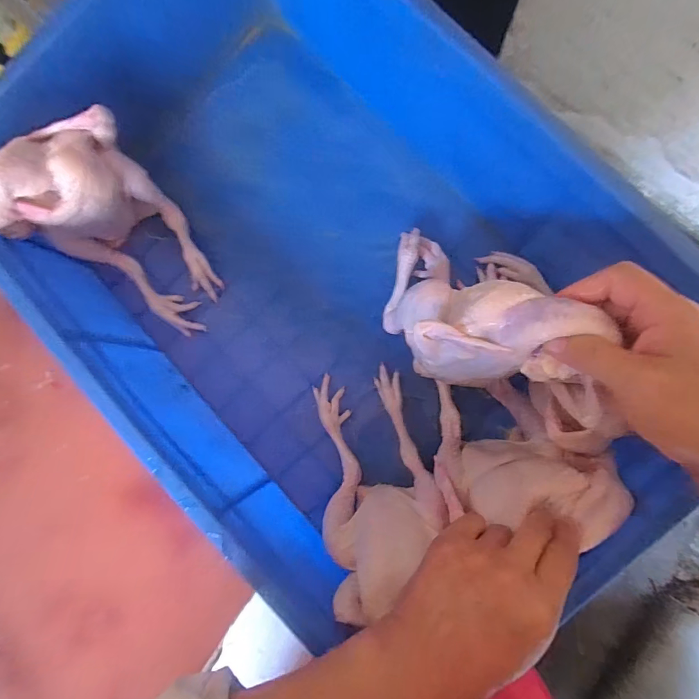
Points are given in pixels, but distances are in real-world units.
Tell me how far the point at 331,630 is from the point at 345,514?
4.24 inches

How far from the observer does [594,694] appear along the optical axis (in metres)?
1.113

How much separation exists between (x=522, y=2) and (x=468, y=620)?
119.6 centimetres

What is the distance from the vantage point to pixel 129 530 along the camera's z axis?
2.186ft

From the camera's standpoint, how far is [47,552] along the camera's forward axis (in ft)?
2.081

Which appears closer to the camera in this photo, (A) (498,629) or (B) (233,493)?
(A) (498,629)

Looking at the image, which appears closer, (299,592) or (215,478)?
(299,592)

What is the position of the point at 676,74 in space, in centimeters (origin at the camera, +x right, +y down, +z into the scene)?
(64.2, -53.6, 87.6)

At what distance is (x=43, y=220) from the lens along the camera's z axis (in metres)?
0.384

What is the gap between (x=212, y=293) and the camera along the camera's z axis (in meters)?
0.476

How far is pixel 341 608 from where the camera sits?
0.324 metres

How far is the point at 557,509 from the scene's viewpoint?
30.8 centimetres

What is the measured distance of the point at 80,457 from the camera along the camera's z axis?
0.654 metres

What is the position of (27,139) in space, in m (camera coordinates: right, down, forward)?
(-0.274, -0.177, 0.361)

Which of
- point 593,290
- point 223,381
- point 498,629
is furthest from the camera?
point 223,381

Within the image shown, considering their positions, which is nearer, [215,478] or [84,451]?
[215,478]

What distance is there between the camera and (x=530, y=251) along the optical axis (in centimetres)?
42.9

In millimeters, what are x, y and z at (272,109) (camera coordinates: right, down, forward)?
(-91, -280, 510)

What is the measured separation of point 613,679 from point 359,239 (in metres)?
1.403

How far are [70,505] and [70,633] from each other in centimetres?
19.7

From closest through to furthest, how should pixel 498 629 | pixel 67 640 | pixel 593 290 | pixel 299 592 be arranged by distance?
pixel 498 629, pixel 593 290, pixel 299 592, pixel 67 640

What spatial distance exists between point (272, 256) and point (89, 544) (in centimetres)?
56.4

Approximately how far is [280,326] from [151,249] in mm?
184
